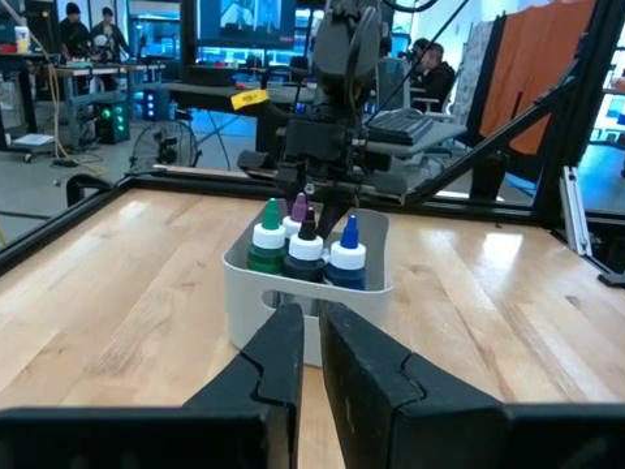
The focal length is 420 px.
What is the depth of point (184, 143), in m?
3.51
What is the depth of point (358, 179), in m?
0.41
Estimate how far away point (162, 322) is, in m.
0.40
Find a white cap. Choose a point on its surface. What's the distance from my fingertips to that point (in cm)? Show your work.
Where the fingertips would meet: pixel (308, 313), depth: about 11.0 cm
White cap: pixel (348, 259), depth: about 33.9 cm
Forward = object depth - fingertip depth = 33.9 - 11.0 = 22.9 cm
Right of the fingertips: about 5.4 cm
Down from the fingertips: about -0.3 cm
Distance = sqrt(forward^2 + right^2 + down^2) = sqrt(22.9^2 + 5.4^2 + (-0.3)^2) = 23.5 cm
